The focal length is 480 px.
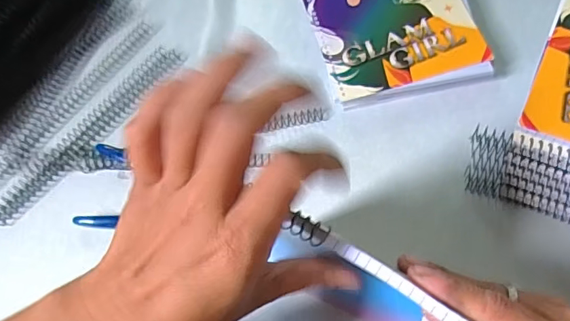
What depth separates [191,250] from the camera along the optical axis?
0.661ft

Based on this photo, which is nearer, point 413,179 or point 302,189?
point 302,189

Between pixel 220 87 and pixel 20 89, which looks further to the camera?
pixel 20 89

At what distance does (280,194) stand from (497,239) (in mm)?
240

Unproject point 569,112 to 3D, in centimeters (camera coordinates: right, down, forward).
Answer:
(19.7, -3.4, 30.8)

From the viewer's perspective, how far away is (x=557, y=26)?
13.61 inches

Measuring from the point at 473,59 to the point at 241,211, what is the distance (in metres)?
0.314

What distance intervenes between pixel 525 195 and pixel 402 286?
190 millimetres

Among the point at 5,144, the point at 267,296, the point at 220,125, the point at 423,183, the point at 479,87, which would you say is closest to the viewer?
the point at 220,125

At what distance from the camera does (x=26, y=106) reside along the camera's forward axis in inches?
19.99

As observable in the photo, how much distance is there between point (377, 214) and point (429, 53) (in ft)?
0.526

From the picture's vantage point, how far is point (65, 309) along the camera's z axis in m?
0.219

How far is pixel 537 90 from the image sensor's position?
321 mm

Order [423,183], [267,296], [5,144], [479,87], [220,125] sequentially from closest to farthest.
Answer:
1. [220,125]
2. [267,296]
3. [423,183]
4. [479,87]
5. [5,144]

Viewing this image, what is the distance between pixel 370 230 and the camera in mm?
381

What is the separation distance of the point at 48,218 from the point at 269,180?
0.318 m

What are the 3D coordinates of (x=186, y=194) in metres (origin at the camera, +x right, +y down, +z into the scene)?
(-0.038, 0.014, 0.205)

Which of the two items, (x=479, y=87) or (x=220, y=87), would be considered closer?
(x=220, y=87)

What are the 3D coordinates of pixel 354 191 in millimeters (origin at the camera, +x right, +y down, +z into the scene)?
(61, 26, 405)

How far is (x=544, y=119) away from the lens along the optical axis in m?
0.308

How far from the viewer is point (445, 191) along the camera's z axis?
1.275 feet

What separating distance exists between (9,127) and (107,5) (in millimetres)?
156

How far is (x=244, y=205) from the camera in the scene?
19.8 cm
